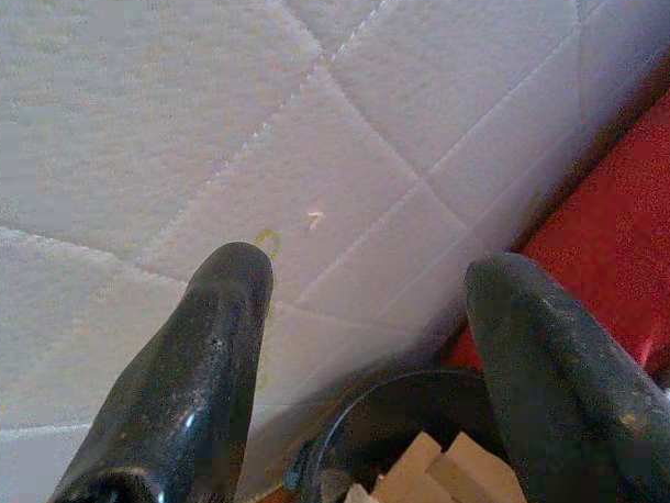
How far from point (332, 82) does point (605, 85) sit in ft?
0.742

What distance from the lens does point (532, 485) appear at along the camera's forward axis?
72 millimetres

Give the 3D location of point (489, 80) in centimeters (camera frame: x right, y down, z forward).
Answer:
(7.8, -8.6, 22.4)

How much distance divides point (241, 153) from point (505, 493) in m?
0.429

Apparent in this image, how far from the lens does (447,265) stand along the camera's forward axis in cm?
36.8

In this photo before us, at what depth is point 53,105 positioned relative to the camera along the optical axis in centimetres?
12.6

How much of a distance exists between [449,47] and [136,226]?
5.87 inches

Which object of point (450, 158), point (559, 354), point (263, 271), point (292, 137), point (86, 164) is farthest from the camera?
point (450, 158)

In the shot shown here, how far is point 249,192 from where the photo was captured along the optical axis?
0.190 metres

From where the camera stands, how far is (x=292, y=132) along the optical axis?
0.179 meters

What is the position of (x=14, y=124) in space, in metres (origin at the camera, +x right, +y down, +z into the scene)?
(-0.088, -0.035, 0.124)

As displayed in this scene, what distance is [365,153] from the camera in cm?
21.2

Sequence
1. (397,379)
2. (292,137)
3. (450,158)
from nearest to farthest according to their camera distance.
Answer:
1. (292,137)
2. (450,158)
3. (397,379)

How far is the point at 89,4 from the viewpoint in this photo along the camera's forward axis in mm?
113

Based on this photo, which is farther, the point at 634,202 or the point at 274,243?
the point at 634,202

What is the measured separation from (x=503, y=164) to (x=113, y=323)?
0.810ft

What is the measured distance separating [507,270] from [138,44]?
0.115 meters

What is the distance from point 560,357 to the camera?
0.064m

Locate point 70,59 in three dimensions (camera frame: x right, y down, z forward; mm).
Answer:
(-71, -51, 120)

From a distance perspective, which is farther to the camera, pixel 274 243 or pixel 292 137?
pixel 274 243

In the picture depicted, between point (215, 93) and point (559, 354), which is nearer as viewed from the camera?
point (559, 354)

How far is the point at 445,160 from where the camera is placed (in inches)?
9.97
